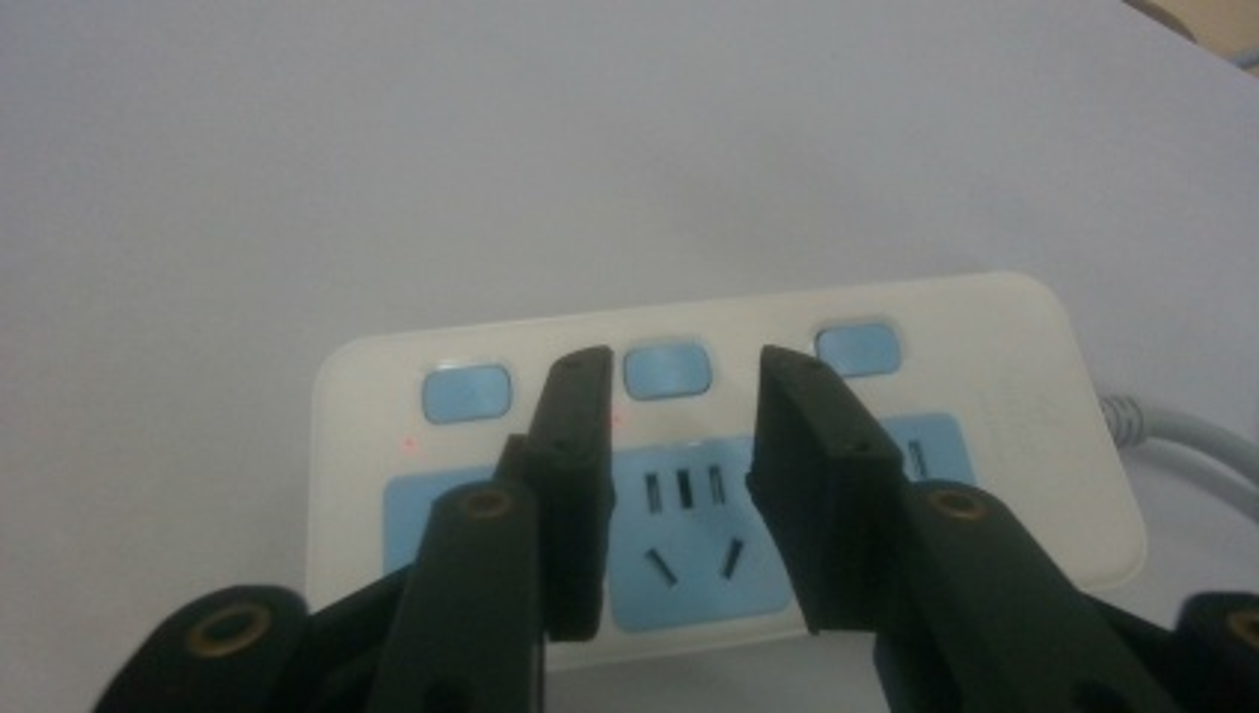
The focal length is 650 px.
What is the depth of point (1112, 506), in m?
0.130
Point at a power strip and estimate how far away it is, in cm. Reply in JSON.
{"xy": [951, 349], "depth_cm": 14.1}
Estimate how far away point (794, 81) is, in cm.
20.1
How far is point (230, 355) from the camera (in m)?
0.166
